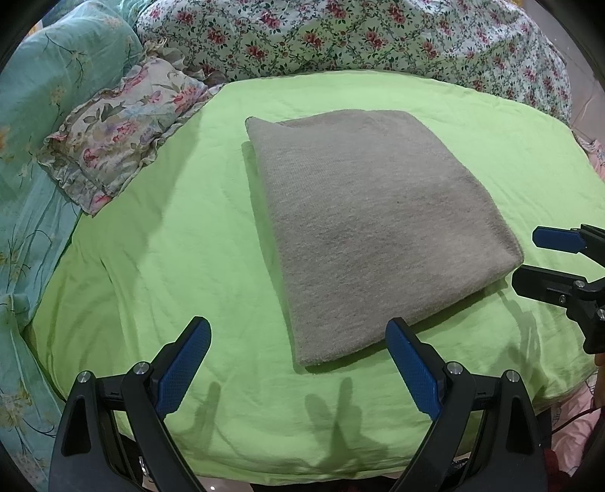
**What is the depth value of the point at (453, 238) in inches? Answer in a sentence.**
Measured from the camera, the point at (453, 238) is 7.0 in away.

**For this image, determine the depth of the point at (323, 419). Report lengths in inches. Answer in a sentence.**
The camera sees the point at (323, 419) at a depth of 6.0 in.

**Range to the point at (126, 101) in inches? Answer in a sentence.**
The camera sees the point at (126, 101) at a depth of 12.5 in.

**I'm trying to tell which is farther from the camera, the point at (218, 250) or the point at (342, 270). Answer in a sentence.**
Between the point at (218, 250) and the point at (342, 270), the object deeper in the scene is the point at (218, 250).

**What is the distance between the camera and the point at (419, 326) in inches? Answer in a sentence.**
The z-distance from the camera to the point at (419, 326) is 6.9 in.

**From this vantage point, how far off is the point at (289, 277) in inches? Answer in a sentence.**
Relative to the camera, the point at (289, 277) sits at a depth of 7.5 in.

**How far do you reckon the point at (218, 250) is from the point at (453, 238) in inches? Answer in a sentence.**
The 3D distance between the point at (218, 250) and the point at (453, 238) comes to 9.3 in.

